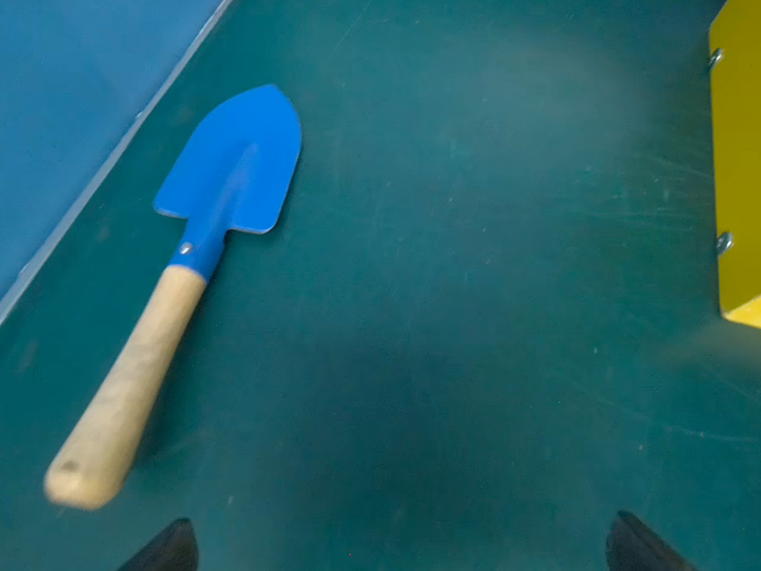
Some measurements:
Question: For the gripper to line up with the blue toy trowel at (226, 184), what vertical move in the tool frame is needed? [metres] Return JSON. Count up as positive.
Answer: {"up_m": 0.041}

Question: How far does the arm still need to advance before the fingertips are even with the blue toy trowel at (226, 184)? [metres] Return JSON.
Answer: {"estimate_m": 0.154}

Question: The blue toy trowel at (226, 184), left of the hand or right of it? Return JSON.
Answer: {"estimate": "left"}

